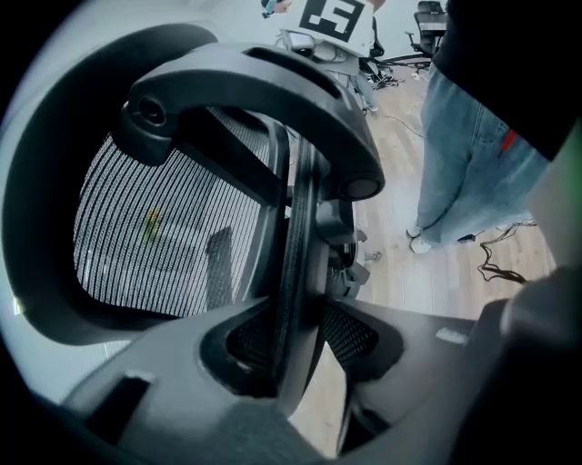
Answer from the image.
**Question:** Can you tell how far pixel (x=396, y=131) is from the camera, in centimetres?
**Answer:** 98.9 cm.

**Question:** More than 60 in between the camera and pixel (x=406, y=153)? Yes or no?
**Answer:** No.

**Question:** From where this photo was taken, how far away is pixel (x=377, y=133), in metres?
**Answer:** 1.103 m.

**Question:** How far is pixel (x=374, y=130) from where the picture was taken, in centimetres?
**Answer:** 113.4 cm.

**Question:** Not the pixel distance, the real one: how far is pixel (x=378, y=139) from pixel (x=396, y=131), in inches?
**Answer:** 8.7 in.

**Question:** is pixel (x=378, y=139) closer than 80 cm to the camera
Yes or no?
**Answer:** No.

